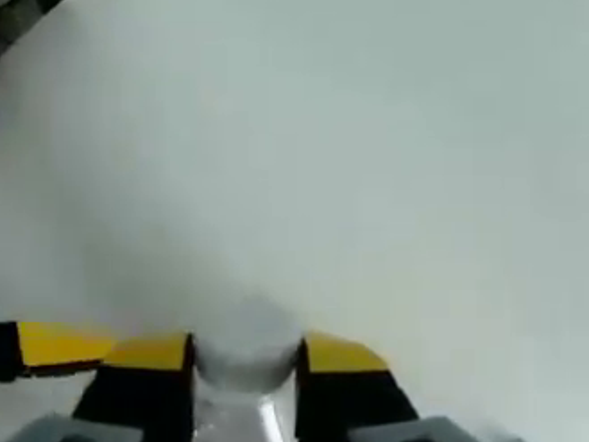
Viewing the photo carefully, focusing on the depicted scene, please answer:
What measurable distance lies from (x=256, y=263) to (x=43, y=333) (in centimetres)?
13.5

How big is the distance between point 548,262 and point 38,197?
1.268 ft

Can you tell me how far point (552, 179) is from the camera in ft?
0.769

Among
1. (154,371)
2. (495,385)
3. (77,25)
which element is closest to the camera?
(154,371)

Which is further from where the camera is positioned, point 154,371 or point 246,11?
point 246,11

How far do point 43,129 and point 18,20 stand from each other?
1511mm

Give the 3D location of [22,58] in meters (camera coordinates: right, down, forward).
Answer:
(-0.255, -0.149, 0.262)

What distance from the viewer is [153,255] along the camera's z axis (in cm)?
23.7

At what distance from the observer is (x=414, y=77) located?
0.247 meters

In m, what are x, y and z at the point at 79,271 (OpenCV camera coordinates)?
(-0.151, 0.040, 0.237)

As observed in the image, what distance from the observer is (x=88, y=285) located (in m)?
0.235

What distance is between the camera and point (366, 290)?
0.231 m

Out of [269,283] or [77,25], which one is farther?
[77,25]

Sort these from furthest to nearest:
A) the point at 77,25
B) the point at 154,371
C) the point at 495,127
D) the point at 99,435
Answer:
1. the point at 77,25
2. the point at 495,127
3. the point at 154,371
4. the point at 99,435

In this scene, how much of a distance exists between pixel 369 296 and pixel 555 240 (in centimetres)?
14.8

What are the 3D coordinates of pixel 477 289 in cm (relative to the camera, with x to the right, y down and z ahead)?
(12.2, 4.8, 22.8)

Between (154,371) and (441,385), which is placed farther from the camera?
(441,385)

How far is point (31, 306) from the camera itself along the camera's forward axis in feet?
0.766

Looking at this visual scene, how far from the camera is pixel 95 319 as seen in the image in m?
0.232

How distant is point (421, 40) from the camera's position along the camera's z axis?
0.250 m

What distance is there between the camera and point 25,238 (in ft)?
0.789

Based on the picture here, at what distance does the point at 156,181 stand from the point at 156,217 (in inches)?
0.98

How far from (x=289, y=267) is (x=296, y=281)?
0.033ft
